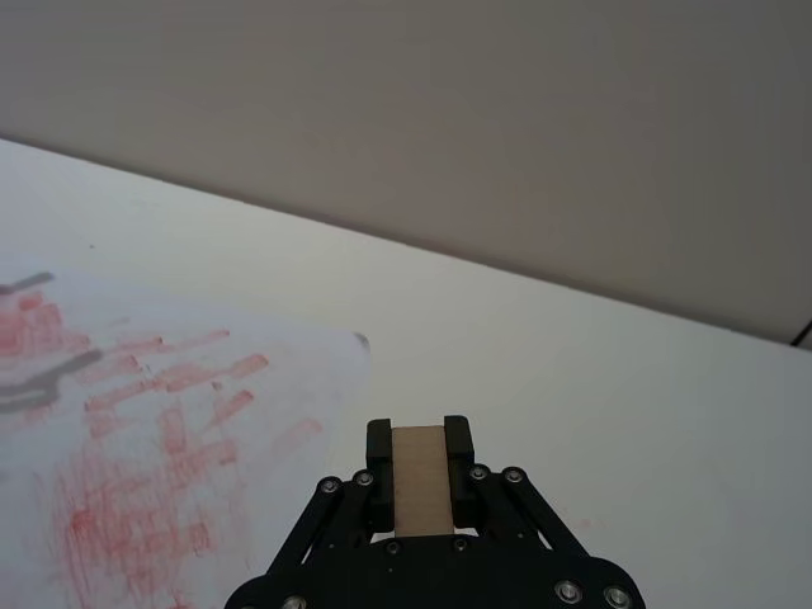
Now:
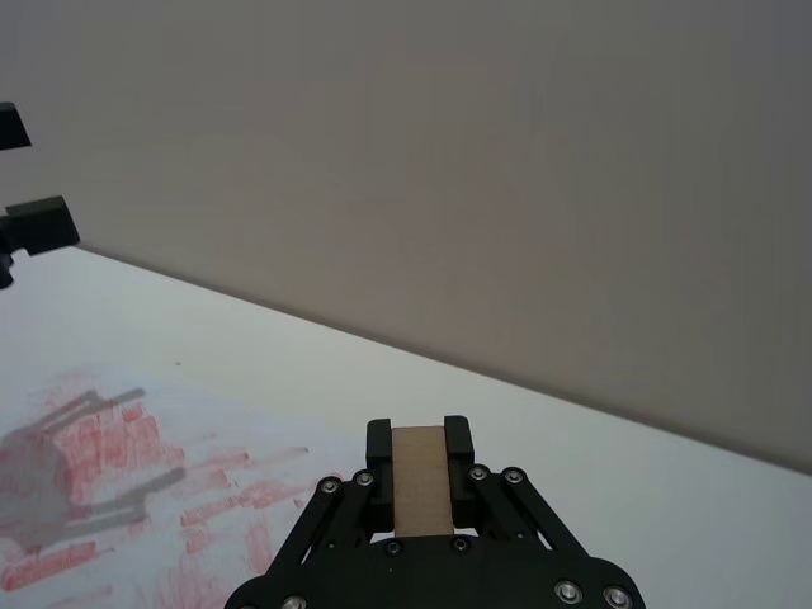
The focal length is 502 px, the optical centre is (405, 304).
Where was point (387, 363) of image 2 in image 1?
[319, 247]
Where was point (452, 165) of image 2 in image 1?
out of view
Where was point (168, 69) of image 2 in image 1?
out of view
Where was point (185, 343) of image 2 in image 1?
[93, 228]
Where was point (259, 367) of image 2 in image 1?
[177, 252]
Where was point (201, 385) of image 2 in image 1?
[110, 271]
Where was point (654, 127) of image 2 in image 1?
out of view
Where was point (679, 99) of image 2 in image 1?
out of view
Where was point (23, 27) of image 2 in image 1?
out of view
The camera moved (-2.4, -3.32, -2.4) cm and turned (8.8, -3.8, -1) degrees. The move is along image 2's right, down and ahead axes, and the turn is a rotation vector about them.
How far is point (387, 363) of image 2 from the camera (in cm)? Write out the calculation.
Match in image 1: (319, 247)
Lens distortion: small
With the camera's turn undone = (319, 247) rotated by (-8.8, 3.8, 1) degrees = (354, 323)
Disparity in y = 323 - 363 = -40 px
Pixels from centre = 323 - 304 = 19 px
Depth = (focal length * move down - pixels from centre * move ahead) / disparity = (502 * (-3.32) - 19 * (-2.4)) / (-40) = (-1666.64 - (-45.6)) / (-40) = -1621.04 / (-40) = 40.5 cm
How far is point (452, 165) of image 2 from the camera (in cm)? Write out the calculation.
Match in image 1: out of view, so can't triangulate
Depth ~ 33.4 cm
